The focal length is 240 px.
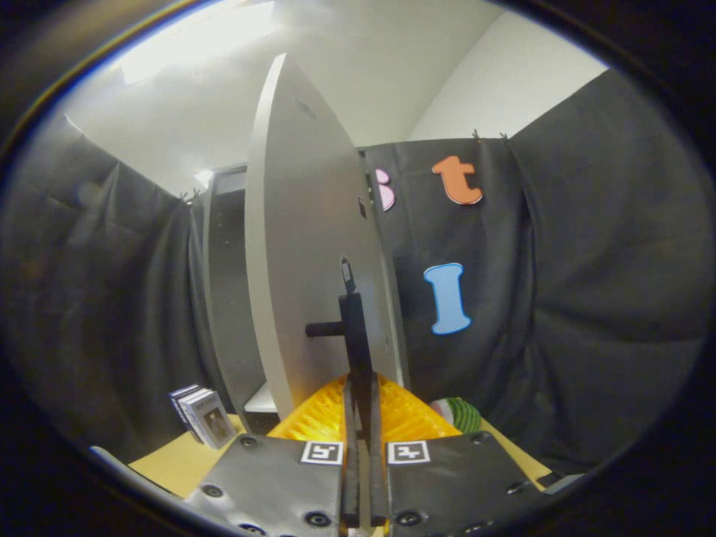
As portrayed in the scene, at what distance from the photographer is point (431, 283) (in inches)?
22.08

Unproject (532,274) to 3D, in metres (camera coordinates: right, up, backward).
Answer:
(0.435, -0.013, -0.502)

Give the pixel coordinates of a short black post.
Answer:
[324,328]

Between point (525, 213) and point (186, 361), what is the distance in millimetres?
1315

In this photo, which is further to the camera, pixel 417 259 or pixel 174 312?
pixel 174 312

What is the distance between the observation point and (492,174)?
555 mm

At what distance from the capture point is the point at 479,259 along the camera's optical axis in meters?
0.54

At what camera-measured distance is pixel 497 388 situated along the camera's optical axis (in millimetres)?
493

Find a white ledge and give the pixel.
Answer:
(262, 403)

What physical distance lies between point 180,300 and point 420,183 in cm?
103.0

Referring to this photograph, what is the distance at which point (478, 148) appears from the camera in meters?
0.58

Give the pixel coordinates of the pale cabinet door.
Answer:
(301, 246)

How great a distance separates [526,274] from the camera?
1.651 ft

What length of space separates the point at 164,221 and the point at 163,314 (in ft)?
1.57

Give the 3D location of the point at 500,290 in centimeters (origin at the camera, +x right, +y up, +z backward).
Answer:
(33.9, -5.7, -50.9)

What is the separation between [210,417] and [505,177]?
1214 mm

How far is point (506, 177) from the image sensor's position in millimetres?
545

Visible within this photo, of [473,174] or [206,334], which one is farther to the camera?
[206,334]

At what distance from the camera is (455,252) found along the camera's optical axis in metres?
0.56

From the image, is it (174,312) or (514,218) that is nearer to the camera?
(514,218)
